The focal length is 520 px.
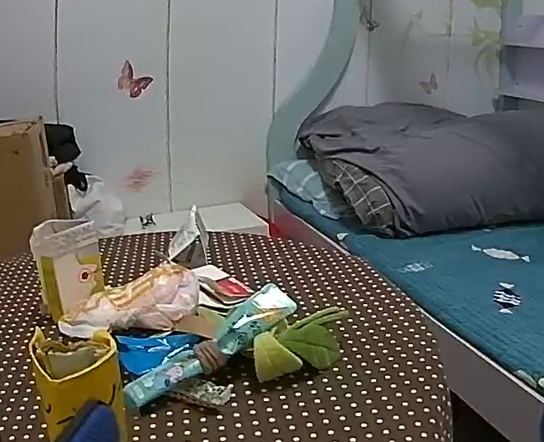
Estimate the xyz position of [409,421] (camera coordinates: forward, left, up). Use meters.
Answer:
(0.325, -0.092, -0.137)

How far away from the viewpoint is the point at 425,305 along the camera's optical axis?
109.8cm

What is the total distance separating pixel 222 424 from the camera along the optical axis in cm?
33.4

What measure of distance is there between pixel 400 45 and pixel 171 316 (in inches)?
74.01

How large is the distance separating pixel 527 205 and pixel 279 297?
140.5 centimetres

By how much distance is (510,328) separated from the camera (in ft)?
3.10

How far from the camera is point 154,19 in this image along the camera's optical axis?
1681 mm

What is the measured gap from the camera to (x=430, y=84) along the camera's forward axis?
2113mm

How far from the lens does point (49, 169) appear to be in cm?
133.1

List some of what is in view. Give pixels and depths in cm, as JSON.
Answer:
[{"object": "wrappers", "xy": [190, 358], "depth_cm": 36.6}]

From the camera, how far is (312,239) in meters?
1.64

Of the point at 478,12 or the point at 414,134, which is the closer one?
the point at 414,134

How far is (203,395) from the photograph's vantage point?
350 mm

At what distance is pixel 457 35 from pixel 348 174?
41.97 inches

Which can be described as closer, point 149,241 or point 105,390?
point 105,390

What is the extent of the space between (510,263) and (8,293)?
1186 mm

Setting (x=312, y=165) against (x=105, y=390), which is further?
(x=312, y=165)

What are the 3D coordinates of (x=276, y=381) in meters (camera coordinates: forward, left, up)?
(0.379, -0.002, -0.122)
